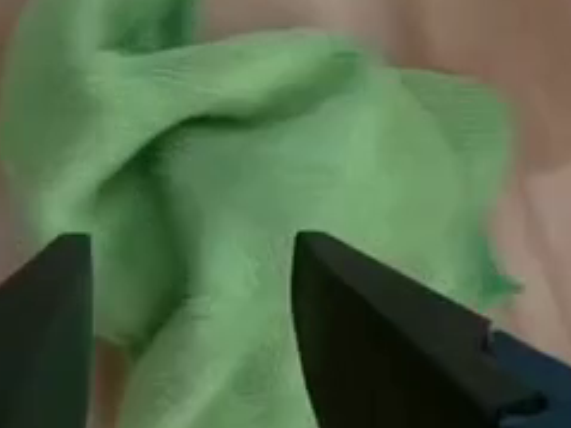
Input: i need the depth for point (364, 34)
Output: Around 22.3 cm
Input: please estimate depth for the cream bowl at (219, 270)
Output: Not visible
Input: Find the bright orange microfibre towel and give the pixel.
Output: Not in this picture
